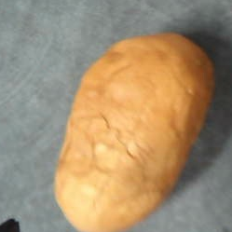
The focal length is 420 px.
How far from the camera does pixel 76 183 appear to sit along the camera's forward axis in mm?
165

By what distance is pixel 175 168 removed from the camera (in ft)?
0.54

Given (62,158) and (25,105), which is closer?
(62,158)

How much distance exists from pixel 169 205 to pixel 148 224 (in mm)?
14

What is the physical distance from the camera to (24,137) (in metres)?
0.23

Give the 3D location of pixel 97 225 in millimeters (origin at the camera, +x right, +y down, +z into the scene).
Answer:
(-7, 44, 166)

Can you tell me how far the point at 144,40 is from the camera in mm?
164

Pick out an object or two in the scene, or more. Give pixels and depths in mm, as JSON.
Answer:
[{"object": "potato", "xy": [133, 133], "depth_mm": 157}]

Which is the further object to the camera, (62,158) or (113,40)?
(113,40)

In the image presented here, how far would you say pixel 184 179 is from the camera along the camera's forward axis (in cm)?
19.7

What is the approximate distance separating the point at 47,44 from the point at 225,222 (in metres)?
0.13

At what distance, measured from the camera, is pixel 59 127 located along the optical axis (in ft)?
0.72

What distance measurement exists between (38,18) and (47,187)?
0.291ft

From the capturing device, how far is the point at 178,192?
0.649 feet

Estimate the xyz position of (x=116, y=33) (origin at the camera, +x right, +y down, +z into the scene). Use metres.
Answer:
(0.001, -0.041, 0.208)

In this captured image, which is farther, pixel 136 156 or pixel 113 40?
pixel 113 40

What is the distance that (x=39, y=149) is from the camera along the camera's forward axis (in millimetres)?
225

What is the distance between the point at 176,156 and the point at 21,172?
102mm
